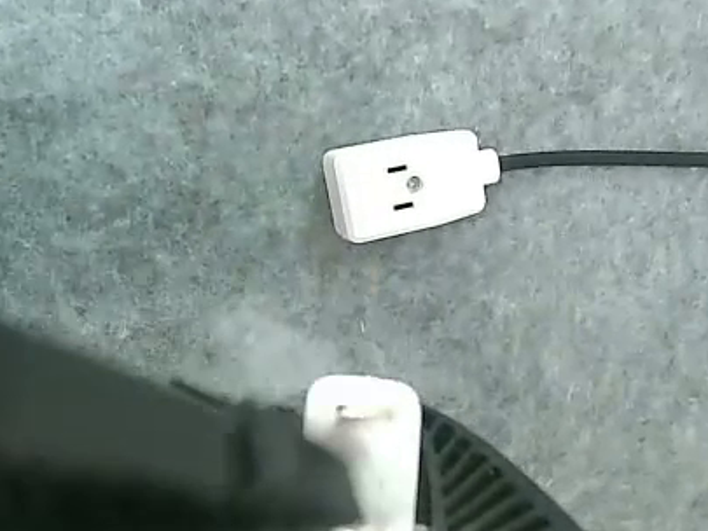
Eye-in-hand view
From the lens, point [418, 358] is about 27.6 cm away.
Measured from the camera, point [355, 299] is 27.1 cm away.
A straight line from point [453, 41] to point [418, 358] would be 10.9 cm long.
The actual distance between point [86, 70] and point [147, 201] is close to 4.3 cm.
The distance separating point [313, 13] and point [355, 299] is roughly 9.4 cm.
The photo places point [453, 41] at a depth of 26.2 cm.
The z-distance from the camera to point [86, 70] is 25.3 cm.
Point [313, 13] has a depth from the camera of 25.7 cm.
